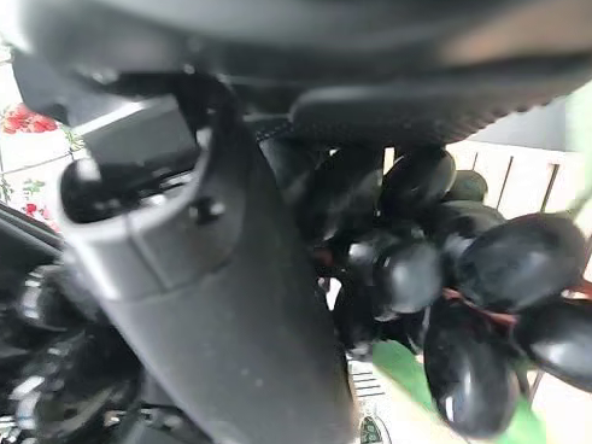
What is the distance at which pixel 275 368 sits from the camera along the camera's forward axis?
0.065m

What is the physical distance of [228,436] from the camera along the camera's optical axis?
0.229ft

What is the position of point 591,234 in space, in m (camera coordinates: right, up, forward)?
(0.271, -0.011, 0.319)

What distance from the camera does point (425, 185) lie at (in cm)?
9.9

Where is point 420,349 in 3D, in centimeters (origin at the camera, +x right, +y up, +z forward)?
(3.2, -3.2, 8.8)

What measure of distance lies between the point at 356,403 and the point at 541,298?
0.049m

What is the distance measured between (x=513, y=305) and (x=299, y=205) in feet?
0.173

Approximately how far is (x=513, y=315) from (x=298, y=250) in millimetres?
48

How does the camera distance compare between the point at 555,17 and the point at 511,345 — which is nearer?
the point at 555,17

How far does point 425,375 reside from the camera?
3.22 inches

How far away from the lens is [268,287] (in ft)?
0.197

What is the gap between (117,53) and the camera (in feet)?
0.158

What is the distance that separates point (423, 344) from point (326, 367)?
2.6 cm

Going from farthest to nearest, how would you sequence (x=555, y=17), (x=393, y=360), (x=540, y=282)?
(x=393, y=360) → (x=540, y=282) → (x=555, y=17)

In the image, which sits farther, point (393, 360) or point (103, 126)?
point (393, 360)

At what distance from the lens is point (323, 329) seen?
0.233ft

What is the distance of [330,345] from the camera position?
73 millimetres

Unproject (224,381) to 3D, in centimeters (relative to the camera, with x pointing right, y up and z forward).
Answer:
(-1.3, -2.9, 6.3)

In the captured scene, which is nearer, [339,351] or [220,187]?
[220,187]

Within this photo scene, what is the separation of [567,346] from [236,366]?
6.1 cm

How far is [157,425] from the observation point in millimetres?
99

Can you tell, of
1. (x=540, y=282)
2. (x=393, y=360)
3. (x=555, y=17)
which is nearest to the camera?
(x=555, y=17)

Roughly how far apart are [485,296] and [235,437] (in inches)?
2.33
